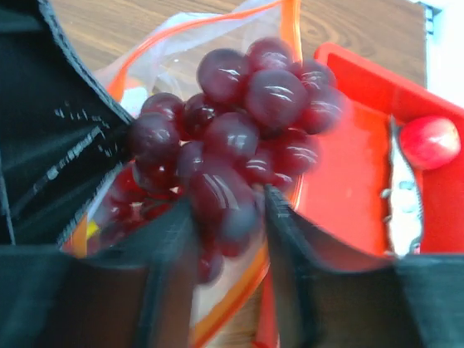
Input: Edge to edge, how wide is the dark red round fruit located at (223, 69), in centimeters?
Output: 1.9 cm
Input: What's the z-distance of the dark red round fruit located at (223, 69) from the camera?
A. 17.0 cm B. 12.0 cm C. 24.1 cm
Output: B
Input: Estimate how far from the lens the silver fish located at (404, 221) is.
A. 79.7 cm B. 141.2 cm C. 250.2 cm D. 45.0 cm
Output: D
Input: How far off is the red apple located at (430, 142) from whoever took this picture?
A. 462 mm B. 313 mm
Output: A
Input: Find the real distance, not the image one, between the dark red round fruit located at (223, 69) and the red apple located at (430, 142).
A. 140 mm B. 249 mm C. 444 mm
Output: C
